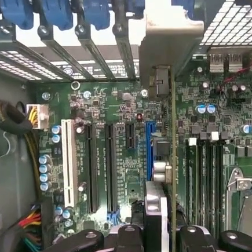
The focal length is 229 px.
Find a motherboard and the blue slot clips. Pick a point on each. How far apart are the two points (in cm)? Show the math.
Motherboard: pixel (122, 156), depth ≈ 23.4 cm
Blue slot clips: pixel (55, 14), depth ≈ 10.8 cm
Gap in the image plane ≈ 7.9 cm
Depth gap = 23.4 - 10.8 = 12.6 cm
Distance = √(gap in the image plane² + depth gap²) = √(7.9² + 12.6²) = 14.9 cm
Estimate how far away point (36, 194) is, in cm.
23.6
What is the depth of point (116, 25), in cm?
12.0
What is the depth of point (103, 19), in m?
0.11
